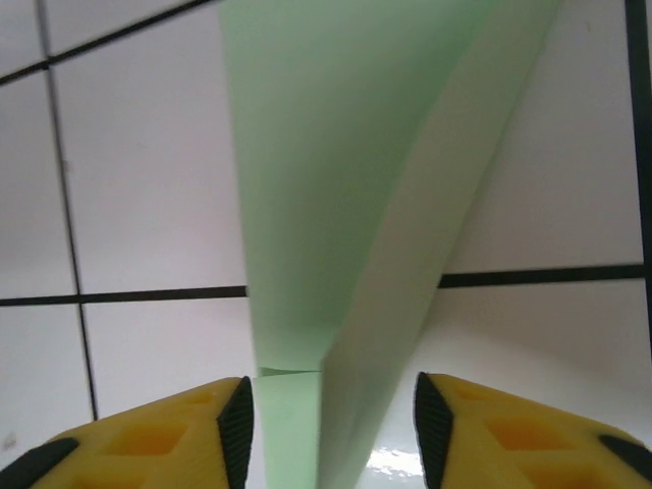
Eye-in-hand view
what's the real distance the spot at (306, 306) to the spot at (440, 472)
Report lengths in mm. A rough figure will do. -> 66 millimeters.
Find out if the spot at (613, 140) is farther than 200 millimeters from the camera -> No.
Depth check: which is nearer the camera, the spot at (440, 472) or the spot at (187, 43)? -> The spot at (440, 472).
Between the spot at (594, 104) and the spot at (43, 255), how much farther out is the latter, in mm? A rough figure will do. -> 82 millimeters.
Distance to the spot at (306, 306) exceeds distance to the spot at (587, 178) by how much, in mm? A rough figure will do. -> 31 millimeters.
